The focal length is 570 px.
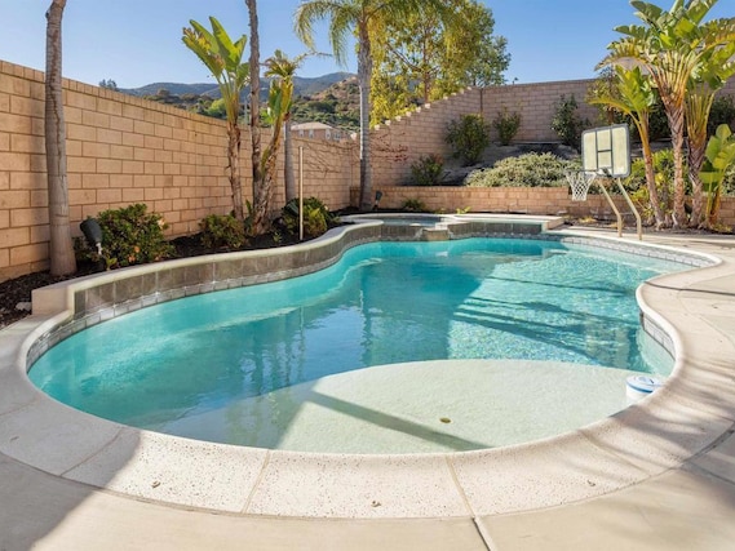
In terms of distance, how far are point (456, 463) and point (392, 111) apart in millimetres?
25754

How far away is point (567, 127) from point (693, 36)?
11.2m

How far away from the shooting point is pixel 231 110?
9891 millimetres

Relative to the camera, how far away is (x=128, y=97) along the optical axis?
8.59 m

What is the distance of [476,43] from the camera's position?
82.8ft

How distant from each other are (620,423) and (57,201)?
6372 millimetres

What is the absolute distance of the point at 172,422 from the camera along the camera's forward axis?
3994 millimetres

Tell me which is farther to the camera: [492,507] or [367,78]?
[367,78]

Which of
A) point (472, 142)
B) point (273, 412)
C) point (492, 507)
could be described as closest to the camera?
point (492, 507)

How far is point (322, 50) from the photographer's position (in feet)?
54.4

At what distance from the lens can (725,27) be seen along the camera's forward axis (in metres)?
10.9

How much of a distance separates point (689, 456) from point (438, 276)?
737cm

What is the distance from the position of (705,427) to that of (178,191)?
8.99 m

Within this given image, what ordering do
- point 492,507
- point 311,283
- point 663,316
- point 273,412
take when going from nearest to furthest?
point 492,507 → point 273,412 → point 663,316 → point 311,283

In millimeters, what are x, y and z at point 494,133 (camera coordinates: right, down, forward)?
(5293, -5954, 23864)

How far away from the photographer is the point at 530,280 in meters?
9.61

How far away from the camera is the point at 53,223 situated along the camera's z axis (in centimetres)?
661

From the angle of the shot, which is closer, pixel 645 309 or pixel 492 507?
pixel 492 507

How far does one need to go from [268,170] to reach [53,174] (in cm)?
474

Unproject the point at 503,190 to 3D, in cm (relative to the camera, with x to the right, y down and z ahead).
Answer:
(433, -273, 1824)

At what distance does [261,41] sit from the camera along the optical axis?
410 inches

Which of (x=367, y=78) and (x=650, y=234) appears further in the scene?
(x=367, y=78)

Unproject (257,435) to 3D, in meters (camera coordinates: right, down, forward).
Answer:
(-0.73, 1.07, 3.75)
